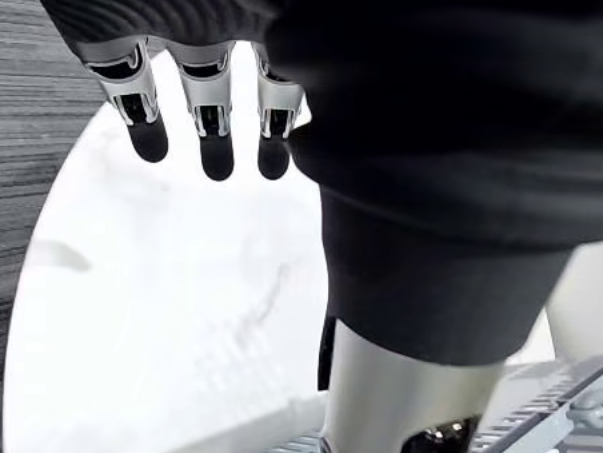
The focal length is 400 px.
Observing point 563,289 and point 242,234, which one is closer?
point 242,234

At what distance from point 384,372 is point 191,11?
0.077 meters

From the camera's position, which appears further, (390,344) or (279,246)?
(279,246)

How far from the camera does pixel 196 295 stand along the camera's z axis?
289 millimetres

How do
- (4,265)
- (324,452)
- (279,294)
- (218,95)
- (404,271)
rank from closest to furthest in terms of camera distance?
(404,271), (324,452), (218,95), (279,294), (4,265)

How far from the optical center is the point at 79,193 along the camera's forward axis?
0.807 ft

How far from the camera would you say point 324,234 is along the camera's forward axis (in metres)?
0.073

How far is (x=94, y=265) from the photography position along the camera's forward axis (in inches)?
9.68

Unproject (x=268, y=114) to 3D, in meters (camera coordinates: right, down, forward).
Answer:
(-0.014, -0.048, 0.171)

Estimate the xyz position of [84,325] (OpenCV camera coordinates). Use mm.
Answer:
(-131, 60, 239)

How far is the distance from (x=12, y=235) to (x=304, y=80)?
0.668m

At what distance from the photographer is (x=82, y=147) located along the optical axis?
25.3 centimetres

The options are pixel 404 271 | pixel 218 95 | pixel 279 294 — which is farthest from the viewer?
pixel 279 294

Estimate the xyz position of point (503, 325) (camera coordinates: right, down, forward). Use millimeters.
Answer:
(31, 15, 62)

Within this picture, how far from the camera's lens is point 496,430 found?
0.720ft

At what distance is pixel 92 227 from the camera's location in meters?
0.248

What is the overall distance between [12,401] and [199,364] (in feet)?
0.360

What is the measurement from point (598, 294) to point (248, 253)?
66.1 cm

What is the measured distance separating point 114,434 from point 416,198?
10.08 inches

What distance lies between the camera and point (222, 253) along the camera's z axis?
1.011ft

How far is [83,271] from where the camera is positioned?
0.242m

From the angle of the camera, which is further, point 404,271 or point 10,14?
point 10,14
